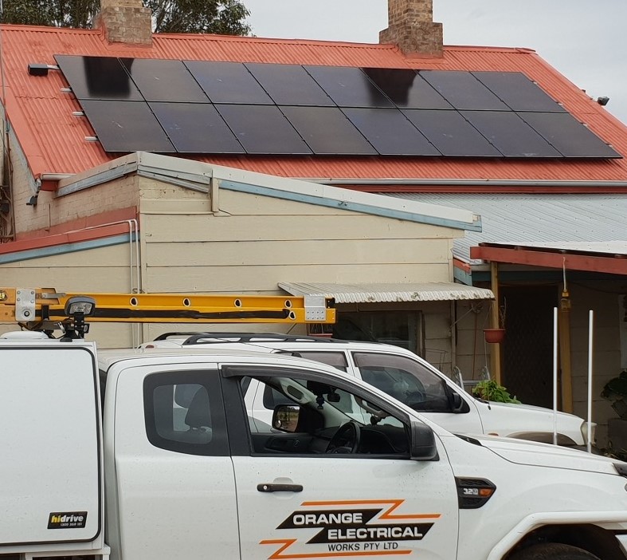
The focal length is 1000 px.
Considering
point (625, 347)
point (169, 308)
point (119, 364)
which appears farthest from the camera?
point (625, 347)

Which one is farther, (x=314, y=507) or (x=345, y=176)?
(x=345, y=176)

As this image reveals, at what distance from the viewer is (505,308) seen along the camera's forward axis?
13.0 metres

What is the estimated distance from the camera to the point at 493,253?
1159 cm

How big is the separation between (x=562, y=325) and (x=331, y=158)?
4.88 metres

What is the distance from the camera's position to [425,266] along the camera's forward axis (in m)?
12.3

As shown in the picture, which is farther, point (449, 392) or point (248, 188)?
point (248, 188)

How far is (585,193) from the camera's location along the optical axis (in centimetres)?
1697

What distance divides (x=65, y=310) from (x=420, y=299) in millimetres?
6319

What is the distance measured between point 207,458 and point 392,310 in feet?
23.8

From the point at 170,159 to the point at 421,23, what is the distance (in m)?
10.5

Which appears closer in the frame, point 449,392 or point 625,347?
point 449,392

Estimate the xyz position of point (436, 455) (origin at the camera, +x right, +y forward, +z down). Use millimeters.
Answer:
(699, 5637, 990)

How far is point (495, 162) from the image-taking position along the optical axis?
55.2 ft

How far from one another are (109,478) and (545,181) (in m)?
12.6

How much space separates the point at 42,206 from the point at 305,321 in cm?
885

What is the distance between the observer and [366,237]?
39.5 ft

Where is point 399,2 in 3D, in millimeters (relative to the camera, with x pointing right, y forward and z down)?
(1719, 19891, -5530)

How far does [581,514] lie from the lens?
577cm

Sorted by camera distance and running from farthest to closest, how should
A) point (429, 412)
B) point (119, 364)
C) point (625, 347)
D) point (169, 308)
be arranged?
1. point (625, 347)
2. point (429, 412)
3. point (169, 308)
4. point (119, 364)

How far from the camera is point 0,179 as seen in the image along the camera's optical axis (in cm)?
1748

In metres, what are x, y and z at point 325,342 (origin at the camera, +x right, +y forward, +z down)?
(0.10, 8.55, 0.54)

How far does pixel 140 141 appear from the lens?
1463cm
